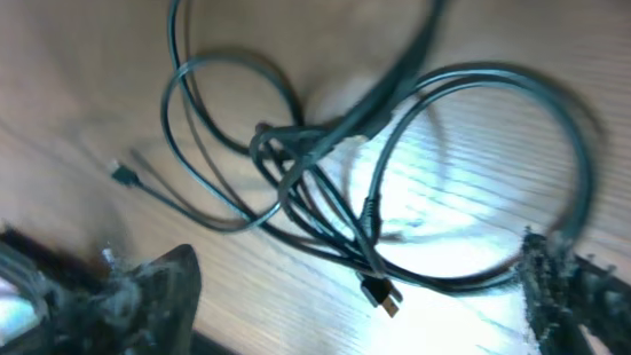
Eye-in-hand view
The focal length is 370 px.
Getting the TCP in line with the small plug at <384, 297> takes 2.4 cm to the right and 13.8 cm down.
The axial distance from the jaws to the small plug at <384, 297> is 12.7 cm.
